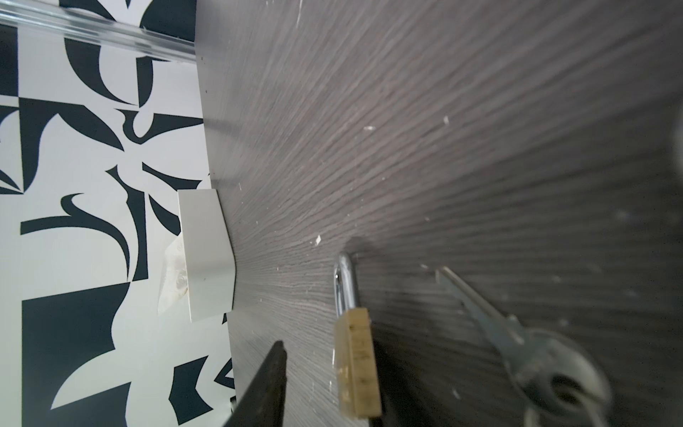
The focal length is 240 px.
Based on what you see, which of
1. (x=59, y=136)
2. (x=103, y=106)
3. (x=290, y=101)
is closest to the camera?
(x=290, y=101)

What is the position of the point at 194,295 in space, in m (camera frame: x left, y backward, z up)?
(0.178, -0.322, -0.099)

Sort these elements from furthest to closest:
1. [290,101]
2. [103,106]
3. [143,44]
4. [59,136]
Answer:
[143,44] → [103,106] → [59,136] → [290,101]

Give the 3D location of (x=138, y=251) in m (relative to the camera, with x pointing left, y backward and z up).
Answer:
(0.370, -0.470, -0.063)

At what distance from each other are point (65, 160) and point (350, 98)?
0.598m

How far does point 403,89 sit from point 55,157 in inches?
24.78

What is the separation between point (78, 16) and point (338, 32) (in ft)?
2.211

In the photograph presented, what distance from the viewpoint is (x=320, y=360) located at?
13.8 cm

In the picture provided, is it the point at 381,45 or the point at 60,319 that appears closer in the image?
the point at 381,45

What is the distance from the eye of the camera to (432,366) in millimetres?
74

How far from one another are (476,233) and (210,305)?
0.380 metres

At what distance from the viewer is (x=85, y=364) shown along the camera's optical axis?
40.5 cm

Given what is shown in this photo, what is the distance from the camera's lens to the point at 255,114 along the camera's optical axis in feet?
0.662

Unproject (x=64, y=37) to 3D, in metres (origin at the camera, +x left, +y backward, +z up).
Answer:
(0.515, -0.470, 0.331)

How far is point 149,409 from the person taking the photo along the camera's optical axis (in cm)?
43.8

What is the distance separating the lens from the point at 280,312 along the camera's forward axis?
0.616 feet

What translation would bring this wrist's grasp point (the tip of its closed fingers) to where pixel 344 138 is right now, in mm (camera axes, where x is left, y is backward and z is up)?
(-9, -7, 81)

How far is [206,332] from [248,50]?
1.657 feet

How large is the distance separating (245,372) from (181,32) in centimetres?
65.6

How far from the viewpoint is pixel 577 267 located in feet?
0.147

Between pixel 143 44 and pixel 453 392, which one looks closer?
pixel 453 392

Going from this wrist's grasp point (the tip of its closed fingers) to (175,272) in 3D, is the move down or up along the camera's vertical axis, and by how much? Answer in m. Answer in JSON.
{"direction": "down", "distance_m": 0.032}

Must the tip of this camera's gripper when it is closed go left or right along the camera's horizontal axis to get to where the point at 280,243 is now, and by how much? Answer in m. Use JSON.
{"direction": "left", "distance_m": 0.033}

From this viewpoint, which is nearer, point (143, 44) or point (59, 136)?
point (59, 136)

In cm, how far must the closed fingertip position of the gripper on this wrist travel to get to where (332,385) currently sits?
4.8

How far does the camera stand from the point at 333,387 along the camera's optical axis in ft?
0.413

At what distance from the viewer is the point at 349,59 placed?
0.311 ft
